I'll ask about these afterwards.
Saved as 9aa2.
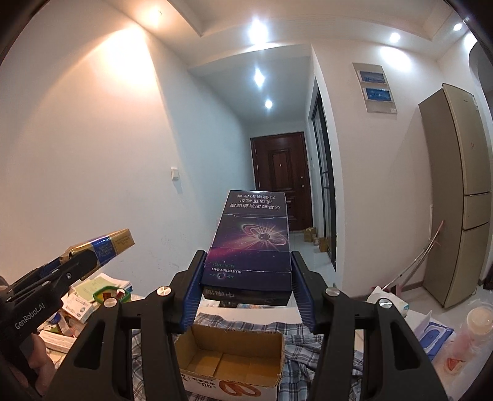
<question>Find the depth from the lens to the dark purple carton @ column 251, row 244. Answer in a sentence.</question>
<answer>From the lens, the dark purple carton @ column 251, row 244 is about 0.12 meters away.</answer>
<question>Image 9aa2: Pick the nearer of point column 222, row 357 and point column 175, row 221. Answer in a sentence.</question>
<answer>Of the two, point column 222, row 357 and point column 175, row 221, the one nearest the camera is point column 222, row 357.</answer>
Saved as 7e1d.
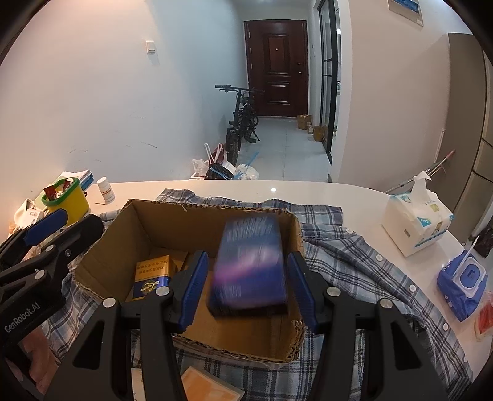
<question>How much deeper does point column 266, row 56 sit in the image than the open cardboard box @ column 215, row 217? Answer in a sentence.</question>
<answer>The depth gap between the open cardboard box @ column 215, row 217 and the farther point column 266, row 56 is 2.60 meters.</answer>
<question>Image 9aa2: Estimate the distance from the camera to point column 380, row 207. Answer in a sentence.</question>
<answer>Point column 380, row 207 has a depth from the camera of 1.23 meters.</answer>
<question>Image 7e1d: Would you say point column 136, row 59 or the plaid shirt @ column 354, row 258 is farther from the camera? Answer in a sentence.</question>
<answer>Of point column 136, row 59 and the plaid shirt @ column 354, row 258, the more distant from the viewpoint is point column 136, row 59.</answer>
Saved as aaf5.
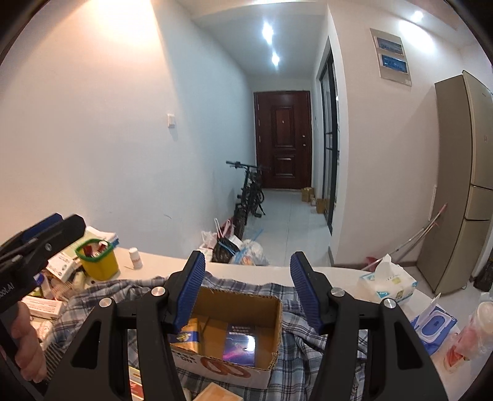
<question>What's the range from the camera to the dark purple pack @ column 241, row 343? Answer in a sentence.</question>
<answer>In this image, the depth of the dark purple pack @ column 241, row 343 is roughly 0.25 meters.</answer>
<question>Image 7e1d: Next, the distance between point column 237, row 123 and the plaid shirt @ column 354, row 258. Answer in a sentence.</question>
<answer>Measured in 3D, the distance from point column 237, row 123 to the plaid shirt @ column 354, row 258 is 1.85 meters.</answer>
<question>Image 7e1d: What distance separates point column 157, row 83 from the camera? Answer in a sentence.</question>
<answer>Point column 157, row 83 has a depth from the camera of 0.96 meters.</answer>
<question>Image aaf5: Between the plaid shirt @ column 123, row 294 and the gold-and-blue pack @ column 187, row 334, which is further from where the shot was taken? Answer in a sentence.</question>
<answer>For the gold-and-blue pack @ column 187, row 334 versus the plaid shirt @ column 123, row 294, the deeper object is the plaid shirt.</answer>
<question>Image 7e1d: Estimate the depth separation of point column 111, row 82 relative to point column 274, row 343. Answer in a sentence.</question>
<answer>Point column 111, row 82 is more remote from the camera than point column 274, row 343 by 0.46 meters.</answer>
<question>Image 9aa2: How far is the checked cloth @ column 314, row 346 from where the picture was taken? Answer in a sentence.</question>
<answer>The depth at the checked cloth @ column 314, row 346 is 0.32 meters.</answer>
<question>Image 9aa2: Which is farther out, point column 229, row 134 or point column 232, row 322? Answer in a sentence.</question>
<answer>Of point column 229, row 134 and point column 232, row 322, the more distant from the viewpoint is point column 229, row 134.</answer>
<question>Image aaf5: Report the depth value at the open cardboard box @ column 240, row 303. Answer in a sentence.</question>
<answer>The camera is separated from the open cardboard box @ column 240, row 303 by 0.29 meters.</answer>
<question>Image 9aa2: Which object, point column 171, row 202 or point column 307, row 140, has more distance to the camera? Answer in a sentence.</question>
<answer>Between point column 171, row 202 and point column 307, row 140, the greater distance from the camera belongs to point column 307, row 140.</answer>
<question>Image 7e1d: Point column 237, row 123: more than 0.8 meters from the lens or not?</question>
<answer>yes</answer>
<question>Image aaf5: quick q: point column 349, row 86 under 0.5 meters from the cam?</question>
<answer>no</answer>
